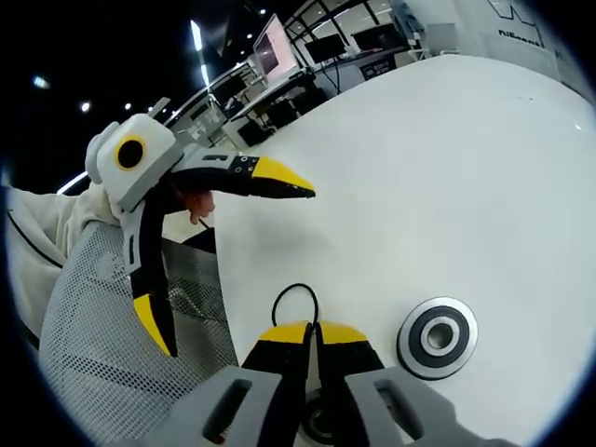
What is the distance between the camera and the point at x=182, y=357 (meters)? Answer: 0.132m
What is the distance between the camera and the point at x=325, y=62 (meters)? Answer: 1.880m
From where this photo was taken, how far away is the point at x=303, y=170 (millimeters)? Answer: 264mm
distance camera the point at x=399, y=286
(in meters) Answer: 0.111m
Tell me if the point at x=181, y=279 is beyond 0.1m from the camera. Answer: yes
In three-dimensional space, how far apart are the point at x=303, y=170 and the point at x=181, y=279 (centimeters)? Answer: 21.2cm
